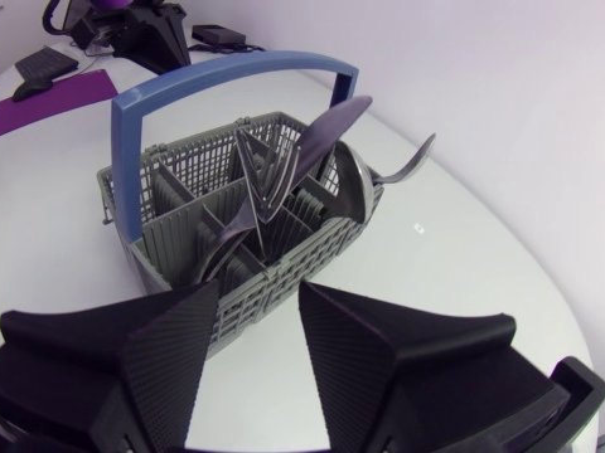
Question: How far from the camera would you say the spot at pixel 224,92 is in cm? Round it.
Answer: 59 centimetres

Question: camera to the spot at pixel 275,424 distance pls
Report lengths in cm. Round it.
Answer: 20 centimetres

Question: Checking: how far is the spot at pixel 279,443 from my camera right now in cm? Round it.
Answer: 19 centimetres

Question: Compare the depth of the spot at pixel 424,266 and the spot at pixel 272,405. Which is farther?
Answer: the spot at pixel 424,266

Question: Give the depth of the spot at pixel 432,261 relative to the camera. Report lengths in cm. Round it.
Answer: 39 centimetres

